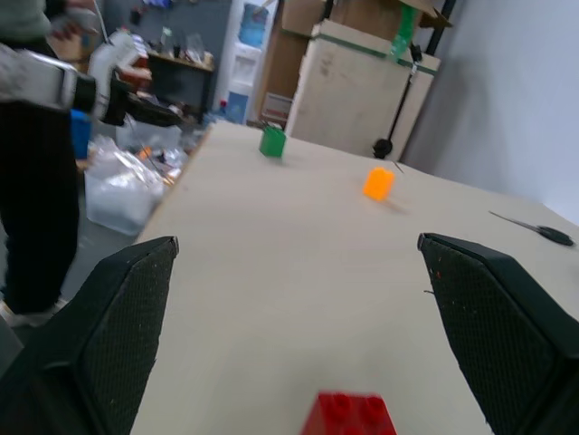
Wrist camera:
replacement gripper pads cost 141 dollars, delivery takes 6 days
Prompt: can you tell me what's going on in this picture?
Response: a gripper's two dark fingers are over a pale table with a few small colourful blocks on it, with a cluttered room and part of a person and another robot arm behind.

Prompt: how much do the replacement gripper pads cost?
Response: 141 dollars

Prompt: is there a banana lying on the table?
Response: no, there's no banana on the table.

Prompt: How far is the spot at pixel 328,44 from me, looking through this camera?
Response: Roughly 123.0 cm.

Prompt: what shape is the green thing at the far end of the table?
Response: it's roughly a cube, like a small block.

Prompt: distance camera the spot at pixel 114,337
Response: Roughly 6.4 cm.

